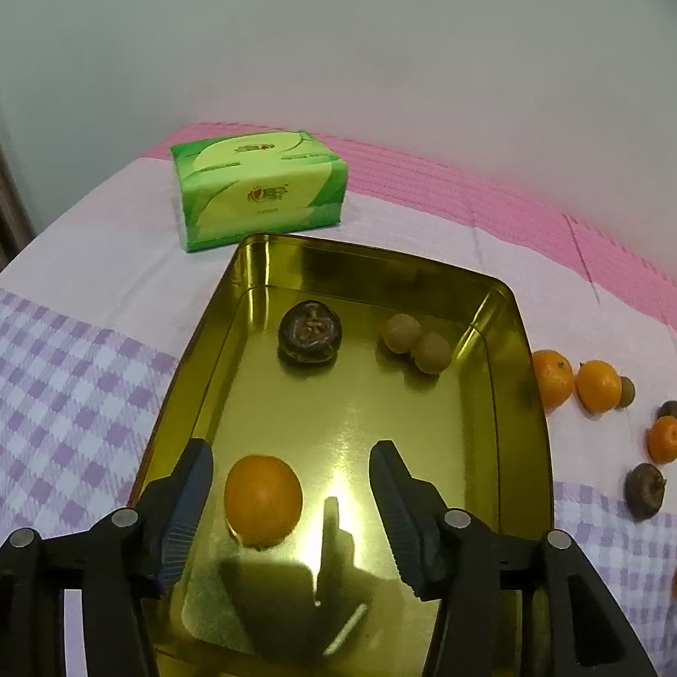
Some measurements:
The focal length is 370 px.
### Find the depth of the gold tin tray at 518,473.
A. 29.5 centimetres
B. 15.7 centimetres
B. 15.7 centimetres

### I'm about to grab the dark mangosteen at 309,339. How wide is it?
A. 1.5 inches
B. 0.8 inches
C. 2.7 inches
A. 1.5 inches

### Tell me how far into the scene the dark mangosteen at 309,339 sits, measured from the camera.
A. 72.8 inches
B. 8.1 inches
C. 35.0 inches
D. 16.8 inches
B. 8.1 inches

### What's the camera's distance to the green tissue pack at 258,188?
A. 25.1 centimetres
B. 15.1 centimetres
A. 25.1 centimetres

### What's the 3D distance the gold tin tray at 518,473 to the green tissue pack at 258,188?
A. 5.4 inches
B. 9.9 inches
B. 9.9 inches

